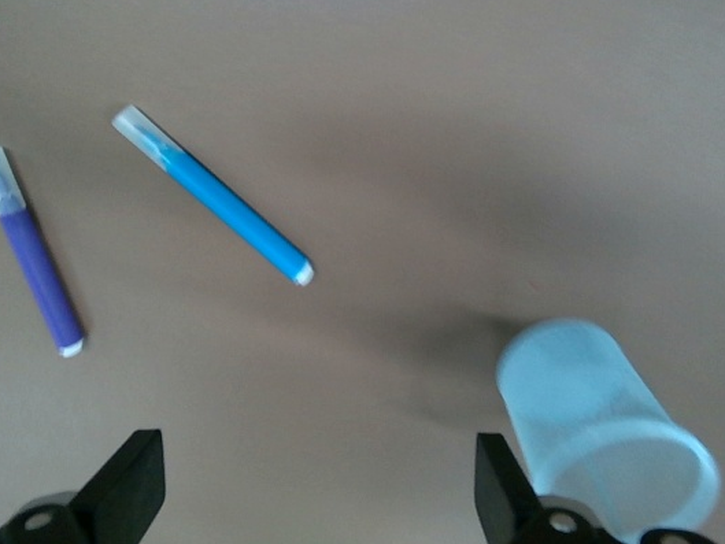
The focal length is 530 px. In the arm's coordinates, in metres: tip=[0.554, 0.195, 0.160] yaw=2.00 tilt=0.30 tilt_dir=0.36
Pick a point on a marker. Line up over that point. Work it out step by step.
Marker: pixel (130, 121)
Going straight down, the gripper lands at: (344, 244)
Offset right in the image ≈ -0.111 m
Offset up in the image ≈ 0.074 m
Image right, in the arm's axes = (cos(yaw), sin(yaw)) = (cos(2.00), sin(2.00)) = (-0.416, 0.909)
Image up, in the arm's axes = (-sin(yaw), cos(yaw)) = (-0.909, -0.416)
Move = offset right * image right + offset up * image up = -0.111 * (-0.416, 0.909) + 0.074 * (-0.909, -0.416) = (-0.021, -0.132) m
New position = tip + move = (0.554, 0.195) + (-0.021, -0.132) = (0.533, 0.063) m
Distance to move = sqrt((-0.021)^2 + (-0.132)^2) = 0.134 m
Lined up already (within 0.02 m)? 0.134 >= 0.02, so no
